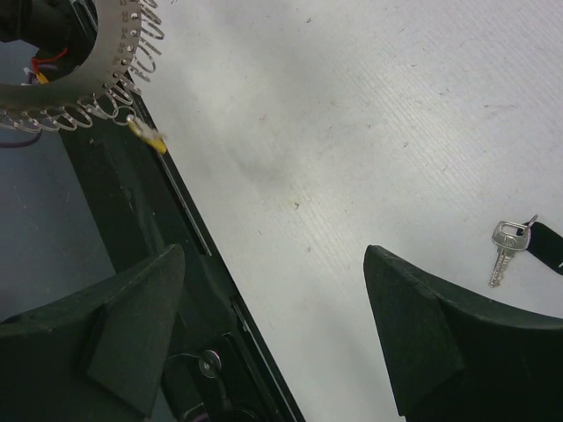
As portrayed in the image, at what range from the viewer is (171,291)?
0.434 ft

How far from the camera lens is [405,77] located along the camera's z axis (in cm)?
30.9

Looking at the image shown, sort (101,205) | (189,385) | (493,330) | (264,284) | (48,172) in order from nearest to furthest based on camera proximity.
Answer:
(493,330)
(264,284)
(189,385)
(101,205)
(48,172)

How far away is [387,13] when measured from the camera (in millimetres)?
319

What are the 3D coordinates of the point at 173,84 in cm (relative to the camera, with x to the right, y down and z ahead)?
(-13.3, -15.7, 43.3)

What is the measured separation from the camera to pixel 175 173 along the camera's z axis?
424 mm

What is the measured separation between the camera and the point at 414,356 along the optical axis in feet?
0.314

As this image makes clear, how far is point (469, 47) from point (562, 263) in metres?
0.186

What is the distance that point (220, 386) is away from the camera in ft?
1.187

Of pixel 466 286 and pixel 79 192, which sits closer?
pixel 466 286

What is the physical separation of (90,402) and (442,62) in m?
0.332

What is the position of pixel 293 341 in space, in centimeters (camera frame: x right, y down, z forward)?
(1.4, 13.1, 34.5)

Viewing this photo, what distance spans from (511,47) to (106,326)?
1.106 ft

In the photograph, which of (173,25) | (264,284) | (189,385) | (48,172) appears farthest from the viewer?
(48,172)

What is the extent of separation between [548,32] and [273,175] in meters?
0.256

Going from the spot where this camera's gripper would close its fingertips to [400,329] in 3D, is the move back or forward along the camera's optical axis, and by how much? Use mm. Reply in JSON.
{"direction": "back", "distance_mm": 43}

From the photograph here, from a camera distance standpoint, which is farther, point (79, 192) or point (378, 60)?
point (79, 192)

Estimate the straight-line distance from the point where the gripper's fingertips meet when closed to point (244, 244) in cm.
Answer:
22.9

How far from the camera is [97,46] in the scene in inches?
8.38

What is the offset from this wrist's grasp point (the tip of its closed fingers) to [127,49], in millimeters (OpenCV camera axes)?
(-95, -122, 71)

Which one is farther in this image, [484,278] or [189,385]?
[189,385]

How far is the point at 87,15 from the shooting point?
1.655 ft

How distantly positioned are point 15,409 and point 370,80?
0.333 meters

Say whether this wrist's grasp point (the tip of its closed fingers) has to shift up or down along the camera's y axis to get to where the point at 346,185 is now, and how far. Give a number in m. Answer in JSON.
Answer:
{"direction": "up", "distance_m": 0.041}

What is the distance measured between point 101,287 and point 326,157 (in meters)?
0.270

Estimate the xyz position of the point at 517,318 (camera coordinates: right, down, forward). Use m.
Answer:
(0.048, 0.022, 0.069)

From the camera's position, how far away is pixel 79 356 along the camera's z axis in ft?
0.234
